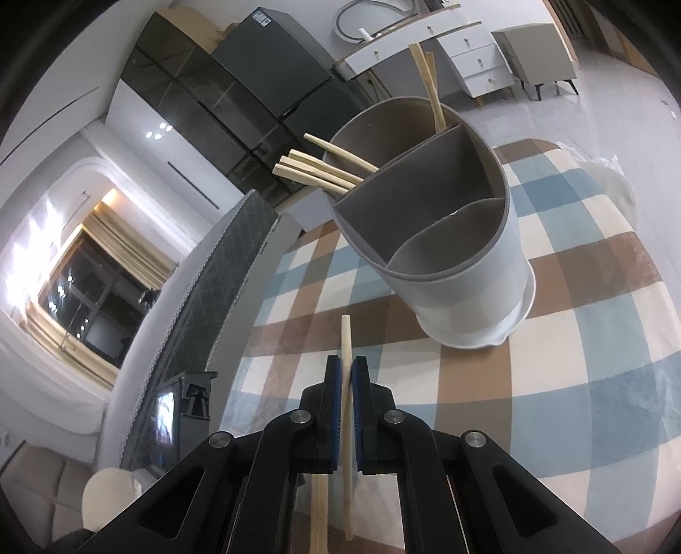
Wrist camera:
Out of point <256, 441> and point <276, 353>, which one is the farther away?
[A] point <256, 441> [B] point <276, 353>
B
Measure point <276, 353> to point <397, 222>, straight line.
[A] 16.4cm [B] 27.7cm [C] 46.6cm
B
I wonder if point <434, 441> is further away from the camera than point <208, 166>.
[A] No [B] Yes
A
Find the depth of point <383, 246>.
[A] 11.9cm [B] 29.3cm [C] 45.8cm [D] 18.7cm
D
